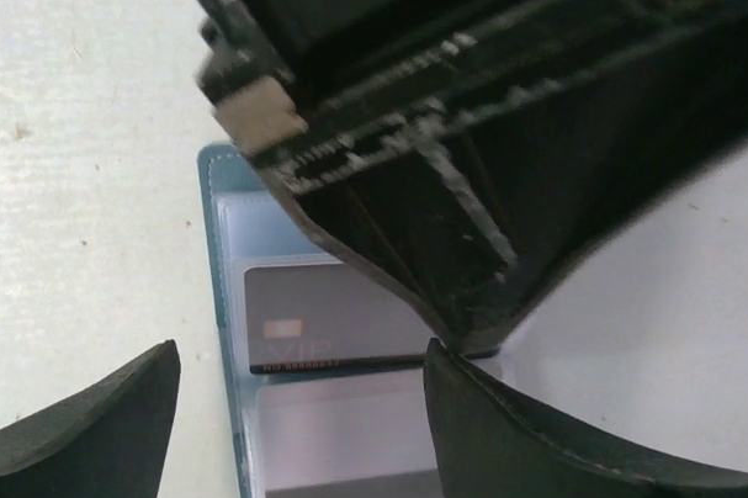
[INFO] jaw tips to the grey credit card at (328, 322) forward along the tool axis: 0.8 inches
